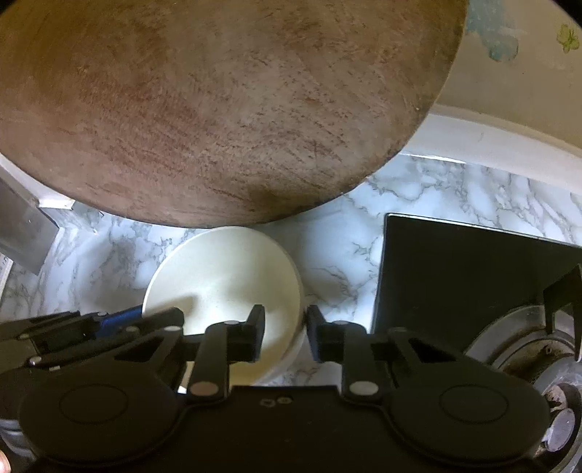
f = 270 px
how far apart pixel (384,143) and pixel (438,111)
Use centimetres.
Roughly 13.2 cm in a straight line.
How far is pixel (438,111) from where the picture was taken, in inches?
That's 7.7 in.
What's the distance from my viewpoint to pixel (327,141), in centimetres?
Looks like 13.4 cm.
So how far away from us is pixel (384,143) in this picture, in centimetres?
Pixel (384,143) sits about 12.6 cm away.
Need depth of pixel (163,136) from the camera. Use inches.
Somewhere near 5.6 in.
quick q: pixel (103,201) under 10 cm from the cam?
no
